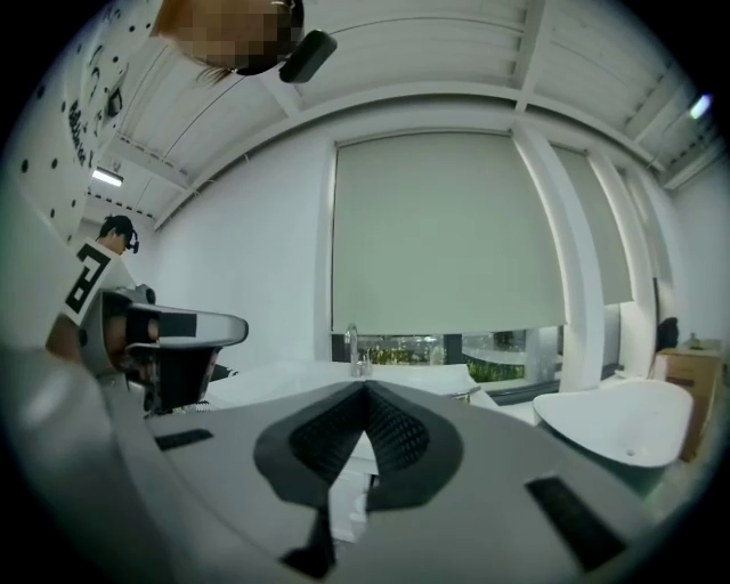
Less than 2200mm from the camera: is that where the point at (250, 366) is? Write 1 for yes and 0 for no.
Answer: 1
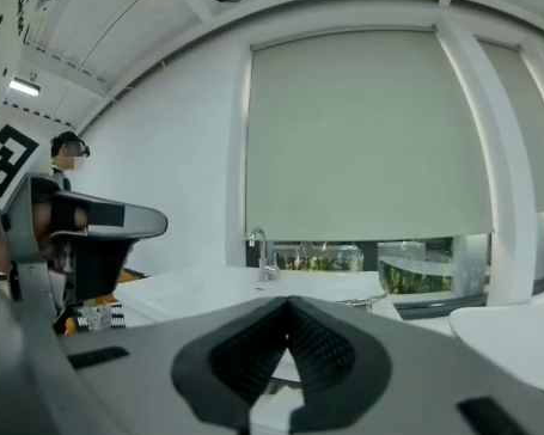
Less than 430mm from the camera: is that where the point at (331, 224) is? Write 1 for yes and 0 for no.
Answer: 0
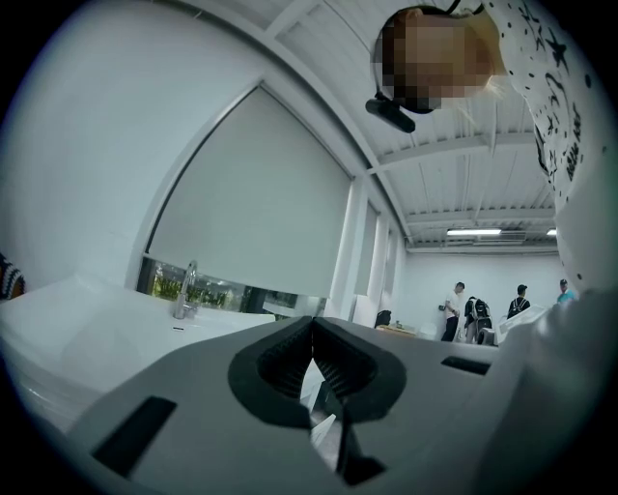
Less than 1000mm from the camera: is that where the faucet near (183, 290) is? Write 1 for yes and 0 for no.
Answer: 1
